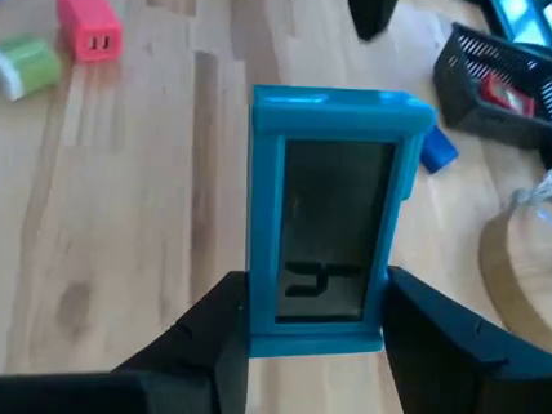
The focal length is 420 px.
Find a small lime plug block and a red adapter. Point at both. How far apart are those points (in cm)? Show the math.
Small lime plug block: pixel (21, 66), depth ≈ 25.8 cm
Red adapter: pixel (89, 23), depth ≈ 28.4 cm
Gap across the image ≈ 4.9 cm
Depth gap = 28.4 - 25.8 = 2.6 cm
Total distance = √(gap across the image² + depth gap²) = √(4.9² + 2.6²) = 5.5 cm
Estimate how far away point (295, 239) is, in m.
0.088
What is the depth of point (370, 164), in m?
0.081
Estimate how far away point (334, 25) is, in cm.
44.5
